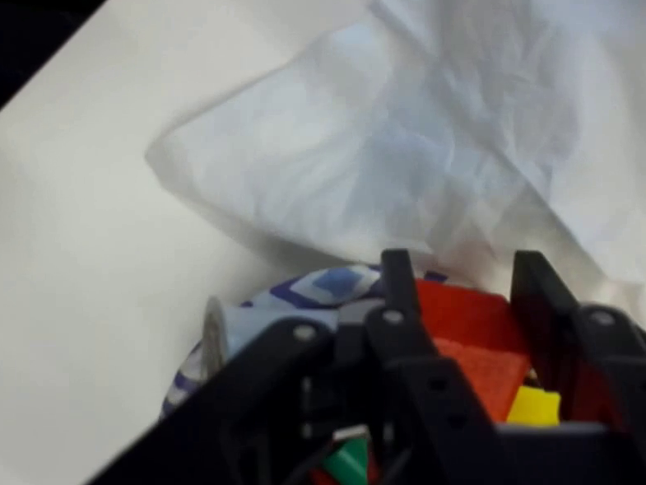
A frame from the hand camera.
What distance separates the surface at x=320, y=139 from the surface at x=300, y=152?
8 mm
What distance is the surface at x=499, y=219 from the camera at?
180 mm
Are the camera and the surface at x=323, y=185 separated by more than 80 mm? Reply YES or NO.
YES
